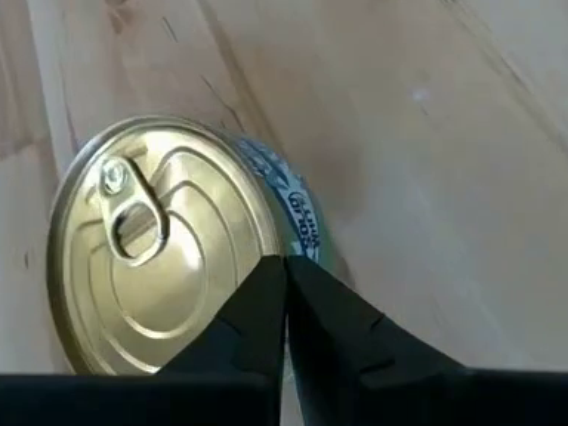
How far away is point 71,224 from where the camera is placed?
14.3 cm

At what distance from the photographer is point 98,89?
8.58 inches

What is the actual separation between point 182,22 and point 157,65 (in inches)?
0.98

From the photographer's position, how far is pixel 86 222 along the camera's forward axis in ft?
0.46

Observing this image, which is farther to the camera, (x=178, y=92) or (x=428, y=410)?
(x=178, y=92)

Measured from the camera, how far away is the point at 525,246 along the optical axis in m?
0.15

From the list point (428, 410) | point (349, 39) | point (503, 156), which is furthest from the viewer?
point (349, 39)

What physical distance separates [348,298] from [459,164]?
100 millimetres

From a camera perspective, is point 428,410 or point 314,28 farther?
point 314,28

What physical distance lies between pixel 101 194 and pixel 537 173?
0.14m

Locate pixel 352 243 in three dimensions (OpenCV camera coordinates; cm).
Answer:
(2.3, 1.0, 16.5)

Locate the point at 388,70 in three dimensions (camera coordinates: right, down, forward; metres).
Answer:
(0.040, -0.055, 0.185)

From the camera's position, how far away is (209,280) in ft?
0.41

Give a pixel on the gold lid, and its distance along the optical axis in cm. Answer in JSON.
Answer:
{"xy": [156, 271], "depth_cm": 13.3}

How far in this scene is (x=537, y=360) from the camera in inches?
5.58

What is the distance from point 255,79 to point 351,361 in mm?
156

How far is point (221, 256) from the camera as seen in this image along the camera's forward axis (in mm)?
124

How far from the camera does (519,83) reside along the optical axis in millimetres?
171
